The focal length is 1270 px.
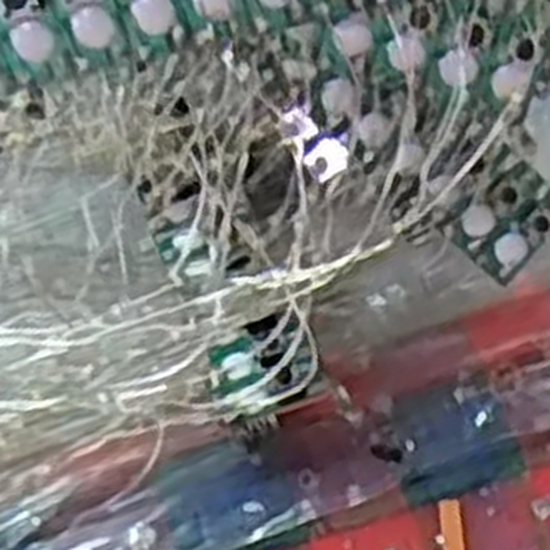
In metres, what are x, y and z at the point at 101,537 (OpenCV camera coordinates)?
(-0.034, 0.051, 0.247)

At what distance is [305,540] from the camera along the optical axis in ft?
0.80

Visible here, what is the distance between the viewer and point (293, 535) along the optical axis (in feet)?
0.80

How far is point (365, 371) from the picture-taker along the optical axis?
261 mm

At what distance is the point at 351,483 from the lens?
9.79 inches

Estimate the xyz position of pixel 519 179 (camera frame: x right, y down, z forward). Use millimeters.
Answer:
(49, -19, 254)

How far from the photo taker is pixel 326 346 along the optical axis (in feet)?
0.87

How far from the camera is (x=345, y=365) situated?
0.860 ft

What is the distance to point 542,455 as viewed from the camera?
0.25m

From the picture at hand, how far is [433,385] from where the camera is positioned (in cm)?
25.8

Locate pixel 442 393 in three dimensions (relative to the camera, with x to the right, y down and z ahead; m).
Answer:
(0.034, 0.024, 0.257)

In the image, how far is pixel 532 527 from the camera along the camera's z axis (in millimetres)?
238
